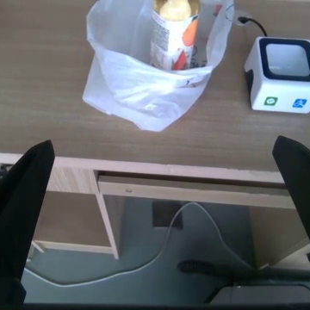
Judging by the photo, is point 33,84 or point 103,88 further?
point 33,84

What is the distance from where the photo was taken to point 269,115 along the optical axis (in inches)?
18.28

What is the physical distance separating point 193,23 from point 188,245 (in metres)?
0.793

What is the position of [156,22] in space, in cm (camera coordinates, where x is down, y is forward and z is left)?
(-18.5, 41.0, 0.0)

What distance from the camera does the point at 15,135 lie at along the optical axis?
1.356 ft

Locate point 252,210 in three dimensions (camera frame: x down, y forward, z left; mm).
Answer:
(205, 1080, -352)

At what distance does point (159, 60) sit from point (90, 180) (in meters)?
0.223

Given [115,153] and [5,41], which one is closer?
[115,153]

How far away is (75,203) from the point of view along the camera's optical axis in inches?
38.09

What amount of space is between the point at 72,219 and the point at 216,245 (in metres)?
0.510

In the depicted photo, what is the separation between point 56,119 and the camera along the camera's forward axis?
1.428 ft

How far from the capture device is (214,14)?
0.542 metres

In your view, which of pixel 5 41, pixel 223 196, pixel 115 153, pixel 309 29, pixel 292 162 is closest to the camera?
pixel 292 162

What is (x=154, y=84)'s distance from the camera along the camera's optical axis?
14.69 inches

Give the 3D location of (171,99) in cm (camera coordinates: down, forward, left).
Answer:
(-7.3, 38.7, -2.0)

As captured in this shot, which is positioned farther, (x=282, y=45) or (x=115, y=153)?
(x=282, y=45)

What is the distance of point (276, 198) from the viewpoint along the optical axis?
0.494 metres

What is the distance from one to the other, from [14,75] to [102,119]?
7.43 inches

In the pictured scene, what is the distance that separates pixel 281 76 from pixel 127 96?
0.747 ft

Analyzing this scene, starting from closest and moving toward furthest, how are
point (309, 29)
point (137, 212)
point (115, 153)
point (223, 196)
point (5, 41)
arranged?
point (115, 153) < point (223, 196) < point (5, 41) < point (309, 29) < point (137, 212)

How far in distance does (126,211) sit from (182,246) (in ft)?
0.798

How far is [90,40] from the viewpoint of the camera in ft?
1.436

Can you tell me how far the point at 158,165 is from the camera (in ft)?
1.314
